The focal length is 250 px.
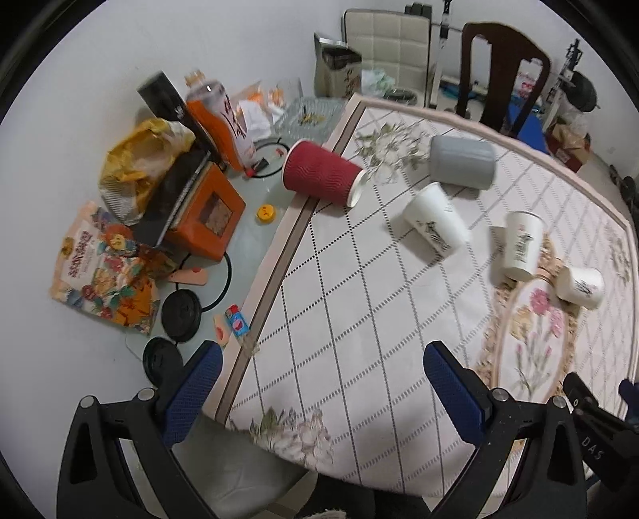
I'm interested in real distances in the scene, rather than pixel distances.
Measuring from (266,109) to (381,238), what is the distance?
1.251 ft

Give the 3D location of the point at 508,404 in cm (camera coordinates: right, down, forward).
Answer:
(6.9, 4.9, 6.0)

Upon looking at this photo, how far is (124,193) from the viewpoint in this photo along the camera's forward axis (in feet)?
0.96

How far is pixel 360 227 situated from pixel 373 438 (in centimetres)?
30.5

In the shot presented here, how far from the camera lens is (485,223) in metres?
0.34

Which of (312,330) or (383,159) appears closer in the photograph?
(312,330)

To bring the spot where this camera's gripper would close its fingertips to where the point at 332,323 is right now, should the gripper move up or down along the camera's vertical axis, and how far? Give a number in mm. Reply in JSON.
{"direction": "down", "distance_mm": 38}

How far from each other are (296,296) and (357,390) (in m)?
0.16

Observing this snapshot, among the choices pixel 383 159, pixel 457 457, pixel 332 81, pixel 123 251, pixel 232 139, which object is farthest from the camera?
pixel 332 81

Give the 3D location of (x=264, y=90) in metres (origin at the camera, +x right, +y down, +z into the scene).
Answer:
(-0.133, -0.421, 0.451)

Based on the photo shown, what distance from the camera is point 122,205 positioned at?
29.7cm

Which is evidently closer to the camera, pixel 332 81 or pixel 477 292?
pixel 477 292

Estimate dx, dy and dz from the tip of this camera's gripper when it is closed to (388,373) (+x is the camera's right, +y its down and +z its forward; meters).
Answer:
(0.089, 0.100, 0.163)

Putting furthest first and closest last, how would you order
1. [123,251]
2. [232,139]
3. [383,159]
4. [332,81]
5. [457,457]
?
1. [332,81]
2. [383,159]
3. [232,139]
4. [123,251]
5. [457,457]

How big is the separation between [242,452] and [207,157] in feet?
1.98

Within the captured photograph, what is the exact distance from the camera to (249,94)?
0.43 meters

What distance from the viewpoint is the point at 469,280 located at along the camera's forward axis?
0.31 m

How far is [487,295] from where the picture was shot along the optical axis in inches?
11.84

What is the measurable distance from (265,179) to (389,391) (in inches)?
16.28

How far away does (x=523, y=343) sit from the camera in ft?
0.87

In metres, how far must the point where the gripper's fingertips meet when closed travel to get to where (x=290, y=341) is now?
0.21

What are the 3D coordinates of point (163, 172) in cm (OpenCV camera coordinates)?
(-25.1, -15.6, 31.0)

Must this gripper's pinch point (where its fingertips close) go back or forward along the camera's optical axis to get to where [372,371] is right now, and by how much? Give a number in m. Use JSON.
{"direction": "forward", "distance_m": 0.167}

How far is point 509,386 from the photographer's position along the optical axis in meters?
0.25

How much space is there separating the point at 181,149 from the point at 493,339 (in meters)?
0.56

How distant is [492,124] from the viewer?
2.554 feet

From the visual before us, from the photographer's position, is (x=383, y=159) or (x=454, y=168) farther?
(x=383, y=159)
